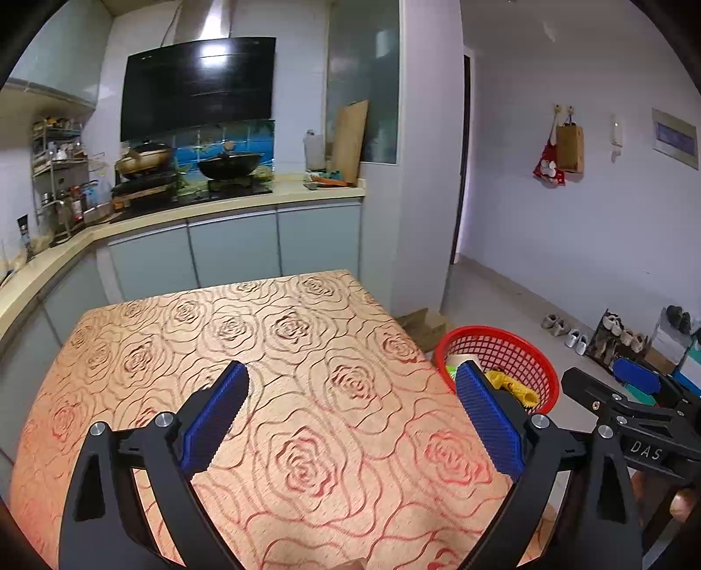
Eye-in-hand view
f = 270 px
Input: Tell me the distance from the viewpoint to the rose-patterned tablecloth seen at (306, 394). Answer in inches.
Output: 11.7 in
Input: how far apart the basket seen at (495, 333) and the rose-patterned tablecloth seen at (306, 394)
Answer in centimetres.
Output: 33.3 cm
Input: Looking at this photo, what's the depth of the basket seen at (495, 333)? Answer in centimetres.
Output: 42.1 cm
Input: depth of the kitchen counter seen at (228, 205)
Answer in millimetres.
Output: 912 mm
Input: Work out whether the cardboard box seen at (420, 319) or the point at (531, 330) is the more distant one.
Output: The point at (531, 330)
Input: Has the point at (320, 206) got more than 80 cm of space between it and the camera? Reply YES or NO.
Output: YES
